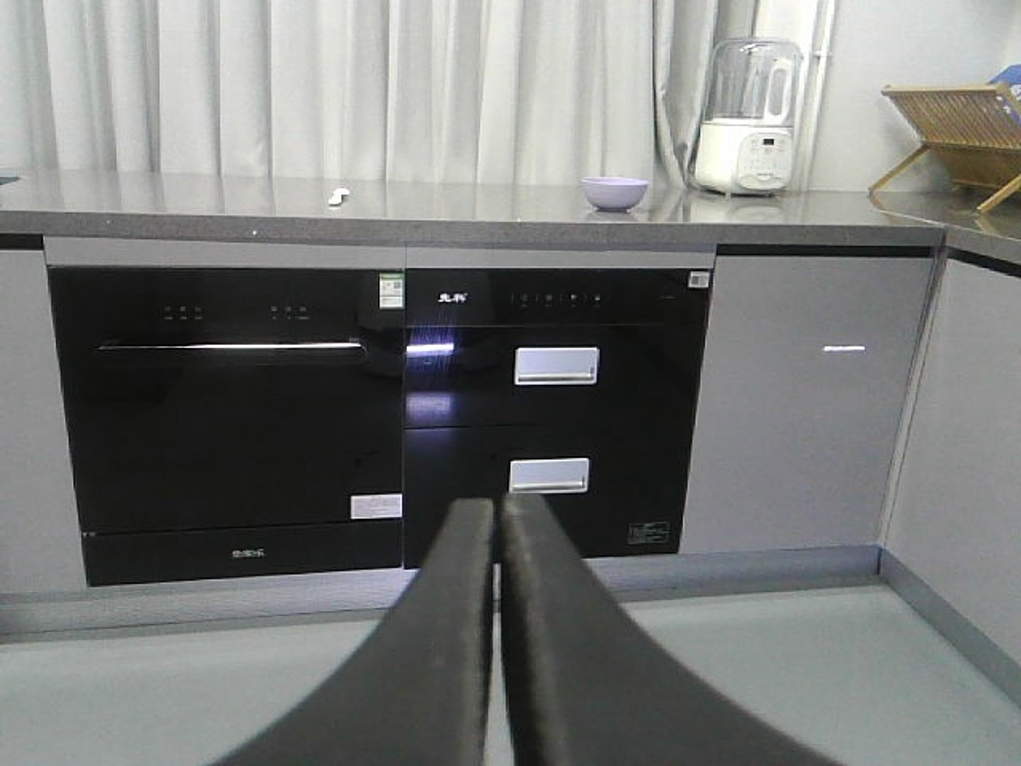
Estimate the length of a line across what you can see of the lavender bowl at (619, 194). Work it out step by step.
Physical size ≈ 11.1 cm
Opposite edges: (586, 194), (643, 194)
Size in pixels = 643 − 586 = 57 px
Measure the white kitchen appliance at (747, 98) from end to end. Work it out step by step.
Physical size ≈ 37.4 cm
Opposite edges: (741, 193), (752, 38)
Size in pixels = √((752 − 741)² + (193 − 38)²) = 155 px
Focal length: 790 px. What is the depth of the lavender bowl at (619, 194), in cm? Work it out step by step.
Depth = focal length × physical size / size in pixels = 790 × 11.1 / 57 = 153.8 cm
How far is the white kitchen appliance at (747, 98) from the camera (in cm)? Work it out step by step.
Depth = focal length × physical size / size in pixels = 790 × 37.4 / 155 = 190.6 cm
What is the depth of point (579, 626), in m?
0.080
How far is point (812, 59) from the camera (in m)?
2.031
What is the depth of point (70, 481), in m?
1.421
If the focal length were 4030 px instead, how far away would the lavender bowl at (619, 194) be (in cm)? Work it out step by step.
Depth = focal length × physical size / size in pixels = 4030 × 11.1 / 57 = 784.8 cm
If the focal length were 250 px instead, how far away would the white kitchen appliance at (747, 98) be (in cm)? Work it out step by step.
Depth = focal length × physical size / size in pixels = 250 × 37.4 / 155 = 60.3 cm
